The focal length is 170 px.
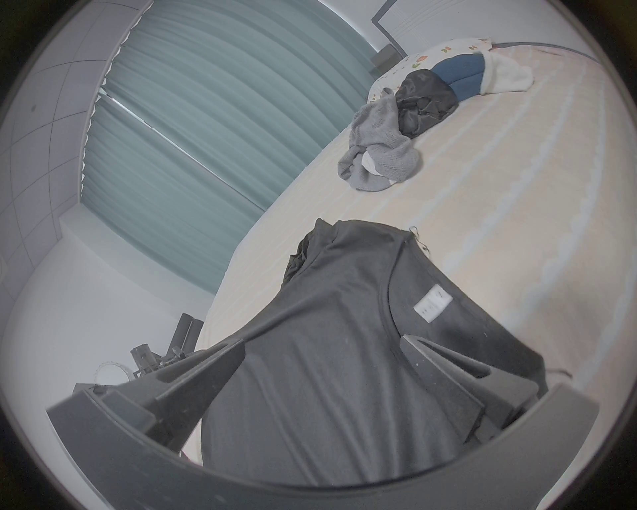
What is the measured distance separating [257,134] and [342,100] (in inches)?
28.69

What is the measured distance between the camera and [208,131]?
1.088m

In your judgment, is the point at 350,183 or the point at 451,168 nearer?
the point at 451,168

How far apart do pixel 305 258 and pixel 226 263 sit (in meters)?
1.985

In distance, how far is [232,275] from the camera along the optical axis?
0.909 metres

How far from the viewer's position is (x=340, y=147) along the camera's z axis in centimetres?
69.5

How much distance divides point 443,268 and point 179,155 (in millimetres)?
1947

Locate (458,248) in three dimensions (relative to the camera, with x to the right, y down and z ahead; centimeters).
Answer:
(13.9, -0.7, 14.1)

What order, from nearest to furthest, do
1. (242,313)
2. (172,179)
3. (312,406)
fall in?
(312,406) → (242,313) → (172,179)

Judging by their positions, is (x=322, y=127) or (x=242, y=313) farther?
(x=322, y=127)

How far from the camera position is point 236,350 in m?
0.081

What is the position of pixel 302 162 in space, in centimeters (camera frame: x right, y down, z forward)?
(-13.0, -79.3, 136.0)

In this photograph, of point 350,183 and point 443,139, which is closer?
point 443,139

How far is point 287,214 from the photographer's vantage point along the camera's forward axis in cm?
68.5

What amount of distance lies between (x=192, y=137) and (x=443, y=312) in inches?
73.59

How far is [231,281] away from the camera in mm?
837

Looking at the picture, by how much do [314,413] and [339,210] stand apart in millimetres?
351

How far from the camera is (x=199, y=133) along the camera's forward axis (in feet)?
3.553

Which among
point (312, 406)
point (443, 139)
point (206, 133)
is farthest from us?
point (206, 133)

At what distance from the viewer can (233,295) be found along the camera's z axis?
0.655 meters

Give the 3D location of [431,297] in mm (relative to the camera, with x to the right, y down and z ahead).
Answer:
(105, 39, 139)

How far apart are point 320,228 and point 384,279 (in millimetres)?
203

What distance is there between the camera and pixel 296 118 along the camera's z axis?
1131 mm
